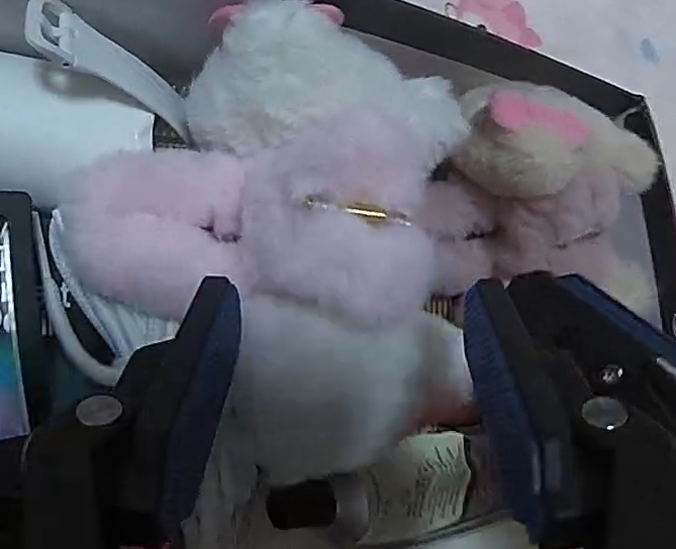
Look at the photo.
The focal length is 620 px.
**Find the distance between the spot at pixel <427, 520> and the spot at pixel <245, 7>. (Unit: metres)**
Roughly 0.164 metres.

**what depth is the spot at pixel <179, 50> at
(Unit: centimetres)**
Estimated at 16.0 centimetres.

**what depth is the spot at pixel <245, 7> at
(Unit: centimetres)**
About 13.6 centimetres from the camera.

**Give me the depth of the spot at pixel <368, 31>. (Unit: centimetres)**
About 16.4 centimetres from the camera.

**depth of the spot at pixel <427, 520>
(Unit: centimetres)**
Roughly 19.2 centimetres.

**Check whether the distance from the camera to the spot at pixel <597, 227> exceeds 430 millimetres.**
no

